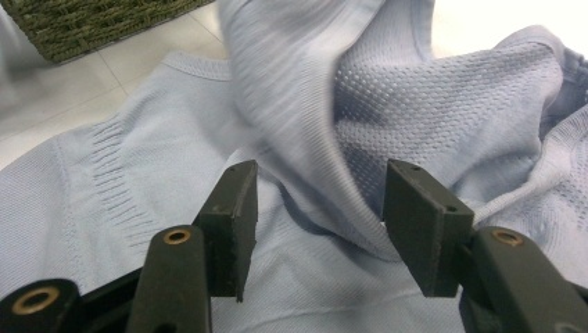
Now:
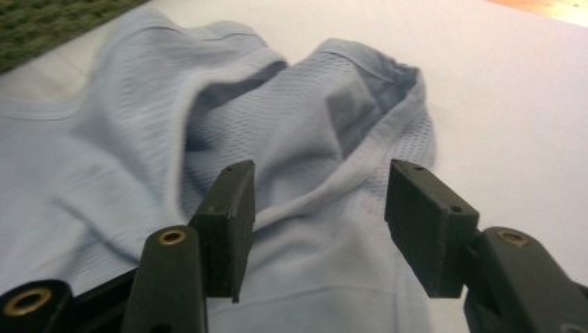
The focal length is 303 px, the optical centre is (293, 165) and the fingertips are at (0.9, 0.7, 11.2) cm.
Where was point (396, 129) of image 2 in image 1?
[580, 132]
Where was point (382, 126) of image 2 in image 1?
[565, 127]
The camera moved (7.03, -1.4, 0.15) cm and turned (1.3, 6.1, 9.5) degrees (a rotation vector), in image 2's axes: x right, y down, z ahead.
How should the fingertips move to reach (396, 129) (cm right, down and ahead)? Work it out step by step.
In image 1: (580, 132)
Lens distortion: small
With the camera's turn undone = (580, 132) rotated by (-1.3, -6.1, -9.5) degrees = (516, 101)
Shift in x = 516 − 396 = 120 px
Pixels from centre = 516 − 293 = 223 px
Depth = (focal length × move right − pixels from centre × move ahead) / shift = (303 × 7.03 − 223 × 0.15) / 120 = (2130.09 − 33.45) / 120 = 2096.64 / 120 = 17.5 cm
Right of the camera = (x − centre x) × depth / focal length = (396 − 293) × 17.5 / 303 = 5.9 cm
Down from the camera = (y − centre y) × depth / focal length = (129 − 165) × 17.5 / 303 = -2.1 cm
From the fingertips = (right, down, depth) − fingertips = (5.9, -2.1, 17.5) − (0.9, 0.7, 11.2) = (5.0, -2.8, 6.3) cm
Between the fingers? no
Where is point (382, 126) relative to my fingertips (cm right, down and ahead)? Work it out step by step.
In image 1: (565, 127)
Lens distortion: small
With the camera's turn undone = (565, 127) rotated by (-1.3, -6.1, -9.5) degrees = (503, 99)
Shift in x = 503 − 382 = 121 px
Pixels from centre = 503 − 293 = 210 px
Depth = (focal length × move right − pixels from centre × move ahead) / shift = (303 × 7.03 − 210 × 0.15) / 121 = (2130.09 − 31.5) / 121 = 2098.59 / 121 = 17.3 cm
Right of the camera = (x − centre x) × depth / focal length = (382 − 293) × 17.3 / 303 = 5.1 cm
Down from the camera = (y − centre y) × depth / focal length = (126 − 165) × 17.3 / 303 = -2.2 cm
From the fingertips = (right, down, depth) − fingertips = (5.1, -2.2, 17.3) − (0.9, 0.7, 11.2) = (4.2, -2.9, 6.1) cm
Between the fingers? no
